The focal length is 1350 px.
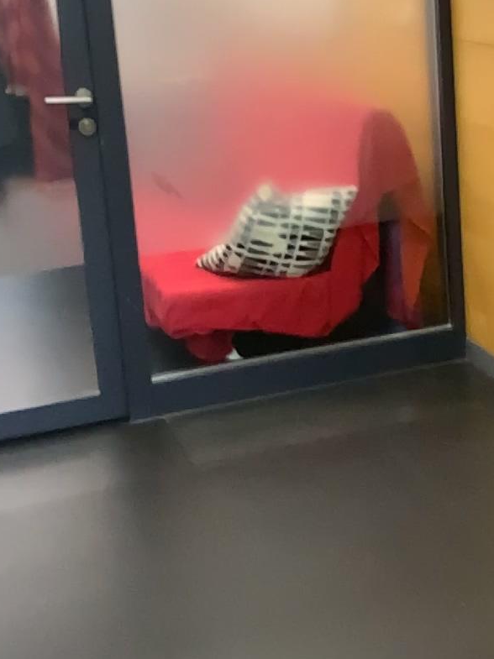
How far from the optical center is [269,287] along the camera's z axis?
170 inches

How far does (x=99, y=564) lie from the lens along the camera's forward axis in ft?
11.0

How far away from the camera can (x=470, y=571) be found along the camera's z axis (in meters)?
3.15

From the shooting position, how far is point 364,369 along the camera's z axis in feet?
14.5

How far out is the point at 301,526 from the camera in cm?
345

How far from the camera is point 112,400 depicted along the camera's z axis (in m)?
4.23

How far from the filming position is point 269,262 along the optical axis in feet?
14.1
